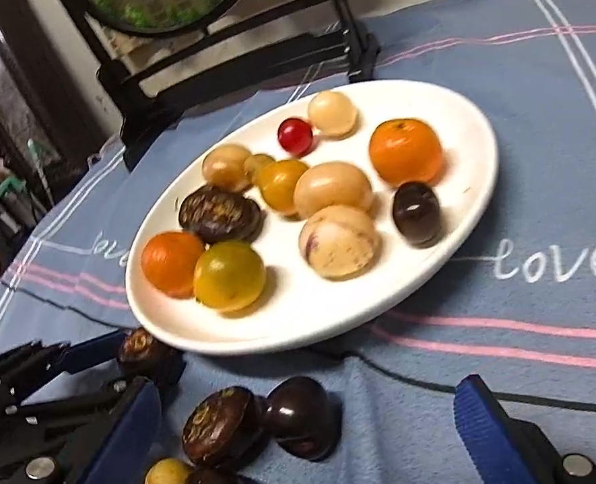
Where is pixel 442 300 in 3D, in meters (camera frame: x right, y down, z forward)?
(0.069, 0.027, 0.187)

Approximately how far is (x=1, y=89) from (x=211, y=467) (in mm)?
1860

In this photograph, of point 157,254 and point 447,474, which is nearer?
point 447,474

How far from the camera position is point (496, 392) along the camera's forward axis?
142 mm

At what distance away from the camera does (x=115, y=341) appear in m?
0.243

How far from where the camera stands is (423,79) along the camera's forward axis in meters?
0.350

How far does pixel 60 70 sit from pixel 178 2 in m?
1.319

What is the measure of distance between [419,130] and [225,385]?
18.0 centimetres

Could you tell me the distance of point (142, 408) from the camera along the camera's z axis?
97 millimetres

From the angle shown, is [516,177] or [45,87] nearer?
[516,177]

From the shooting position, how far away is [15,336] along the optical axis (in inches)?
13.99

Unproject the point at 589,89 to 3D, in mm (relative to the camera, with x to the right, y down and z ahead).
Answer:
(210, -115, 231)

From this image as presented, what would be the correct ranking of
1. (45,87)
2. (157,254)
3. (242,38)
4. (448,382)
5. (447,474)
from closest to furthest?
(447,474), (448,382), (157,254), (242,38), (45,87)

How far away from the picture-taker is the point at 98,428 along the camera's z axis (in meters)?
0.082

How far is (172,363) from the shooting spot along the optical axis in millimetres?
225

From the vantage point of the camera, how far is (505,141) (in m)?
0.242

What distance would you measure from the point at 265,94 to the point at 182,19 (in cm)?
14.7

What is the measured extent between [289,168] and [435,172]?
9.0cm

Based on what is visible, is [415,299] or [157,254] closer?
[415,299]

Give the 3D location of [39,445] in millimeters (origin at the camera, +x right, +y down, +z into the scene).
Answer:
(-108, 81, 130)

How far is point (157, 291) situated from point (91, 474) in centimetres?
19.5

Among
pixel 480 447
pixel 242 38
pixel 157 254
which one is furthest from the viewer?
pixel 242 38

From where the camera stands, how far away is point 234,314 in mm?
235
